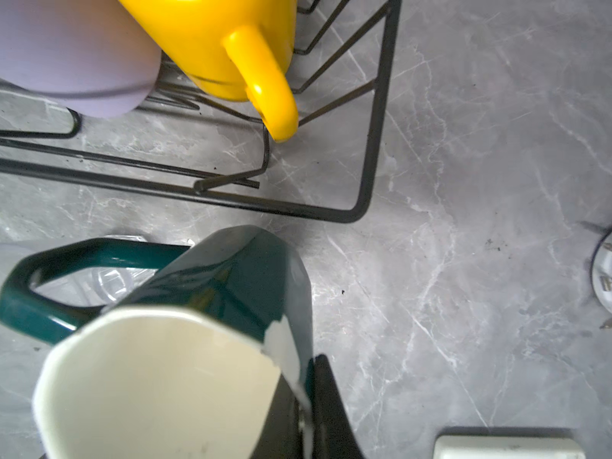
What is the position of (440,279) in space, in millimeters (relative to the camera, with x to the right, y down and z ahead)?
(116, 40, 225)

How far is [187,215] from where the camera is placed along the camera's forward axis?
21.2 cm

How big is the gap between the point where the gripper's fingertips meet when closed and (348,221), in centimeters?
5.4

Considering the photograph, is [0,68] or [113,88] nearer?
[0,68]

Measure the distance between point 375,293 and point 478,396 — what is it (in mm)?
134

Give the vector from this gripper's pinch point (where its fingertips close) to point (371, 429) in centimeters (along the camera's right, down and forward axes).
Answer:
(6.2, 12.4, 14.6)

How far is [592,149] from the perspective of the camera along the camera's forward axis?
0.215 metres

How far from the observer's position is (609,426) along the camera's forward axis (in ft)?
0.821

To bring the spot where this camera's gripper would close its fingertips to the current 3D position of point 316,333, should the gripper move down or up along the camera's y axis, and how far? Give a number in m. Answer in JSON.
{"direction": "down", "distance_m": 0.037}

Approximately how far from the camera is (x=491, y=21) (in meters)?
0.199

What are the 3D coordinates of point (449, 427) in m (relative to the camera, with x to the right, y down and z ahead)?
(0.132, 0.171, 0.244)

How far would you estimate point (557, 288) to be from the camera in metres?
0.230

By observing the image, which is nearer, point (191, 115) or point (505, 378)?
point (191, 115)

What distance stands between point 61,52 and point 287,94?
0.362 ft

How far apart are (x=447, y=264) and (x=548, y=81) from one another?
0.161 metres

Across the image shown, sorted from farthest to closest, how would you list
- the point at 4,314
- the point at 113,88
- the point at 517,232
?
the point at 517,232
the point at 113,88
the point at 4,314

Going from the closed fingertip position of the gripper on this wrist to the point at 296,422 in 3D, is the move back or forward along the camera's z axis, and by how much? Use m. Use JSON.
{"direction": "back", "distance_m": 0.028}

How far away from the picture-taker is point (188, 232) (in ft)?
0.702

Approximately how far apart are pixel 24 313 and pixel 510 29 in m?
0.328

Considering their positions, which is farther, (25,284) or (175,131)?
(175,131)

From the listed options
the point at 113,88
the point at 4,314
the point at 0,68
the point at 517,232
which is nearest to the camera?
the point at 4,314

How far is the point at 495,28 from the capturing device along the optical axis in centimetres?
20.0

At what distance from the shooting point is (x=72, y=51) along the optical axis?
0.121 meters

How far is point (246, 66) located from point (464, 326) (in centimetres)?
25.3

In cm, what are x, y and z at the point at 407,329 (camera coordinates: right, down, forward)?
(8.9, 8.2, 23.1)

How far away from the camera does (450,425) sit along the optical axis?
0.801 feet

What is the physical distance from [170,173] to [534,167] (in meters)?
0.302
